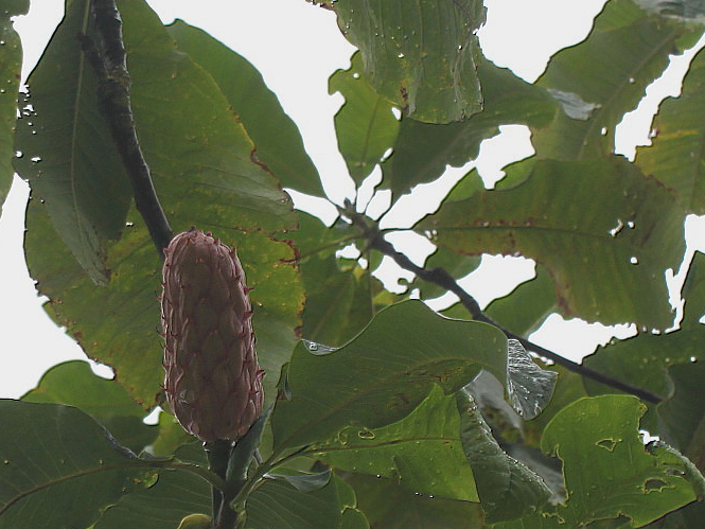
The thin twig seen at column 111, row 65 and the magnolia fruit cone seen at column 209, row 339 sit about 26.9 cm from each other.
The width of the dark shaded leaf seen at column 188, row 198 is 19.5 cm.
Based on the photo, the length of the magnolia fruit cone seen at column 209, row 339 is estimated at 12.4 cm.
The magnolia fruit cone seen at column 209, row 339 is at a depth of 90.5 cm.
